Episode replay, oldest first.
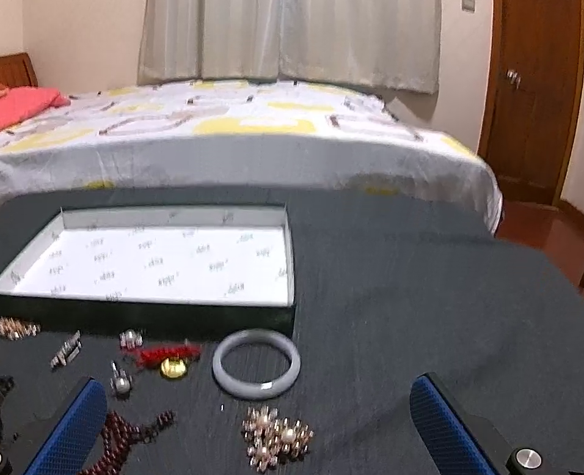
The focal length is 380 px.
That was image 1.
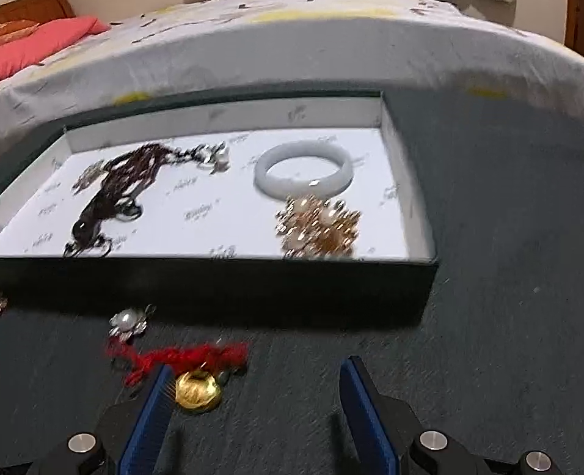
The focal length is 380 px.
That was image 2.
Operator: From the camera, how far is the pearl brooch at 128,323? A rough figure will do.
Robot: ~164 millimeters
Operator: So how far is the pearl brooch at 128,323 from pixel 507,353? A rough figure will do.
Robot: ~177 millimeters
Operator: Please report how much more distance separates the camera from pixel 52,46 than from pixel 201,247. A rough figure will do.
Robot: ~903 millimeters
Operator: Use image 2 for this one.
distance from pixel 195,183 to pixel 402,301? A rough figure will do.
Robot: ~174 millimeters
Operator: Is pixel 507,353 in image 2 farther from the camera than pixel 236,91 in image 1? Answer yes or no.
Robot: No
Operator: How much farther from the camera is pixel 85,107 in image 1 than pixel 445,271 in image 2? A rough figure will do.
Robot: 1160 millimeters
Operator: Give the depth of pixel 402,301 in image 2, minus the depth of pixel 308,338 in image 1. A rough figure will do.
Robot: -157 millimeters
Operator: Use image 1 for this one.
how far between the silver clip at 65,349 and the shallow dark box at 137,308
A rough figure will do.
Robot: ~76 millimeters
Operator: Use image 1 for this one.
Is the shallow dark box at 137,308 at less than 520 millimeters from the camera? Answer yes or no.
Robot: Yes
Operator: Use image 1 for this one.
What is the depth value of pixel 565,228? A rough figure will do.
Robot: ~2021 millimeters
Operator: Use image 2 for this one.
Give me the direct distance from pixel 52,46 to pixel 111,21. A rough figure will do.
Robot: ~840 millimeters
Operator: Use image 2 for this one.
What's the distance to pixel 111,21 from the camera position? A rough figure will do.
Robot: ~1760 millimeters
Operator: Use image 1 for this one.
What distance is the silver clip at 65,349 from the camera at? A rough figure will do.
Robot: ~266 millimeters
